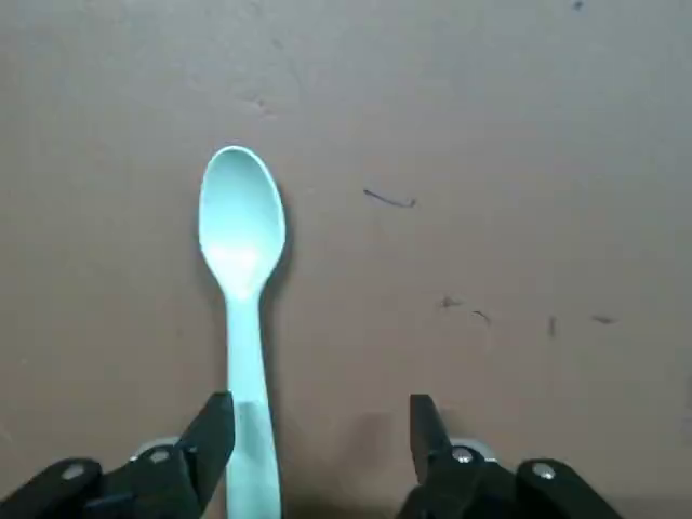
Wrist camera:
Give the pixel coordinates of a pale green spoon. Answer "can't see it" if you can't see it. (x=242, y=261)
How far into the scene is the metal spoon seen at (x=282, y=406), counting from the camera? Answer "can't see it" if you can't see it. can't see it
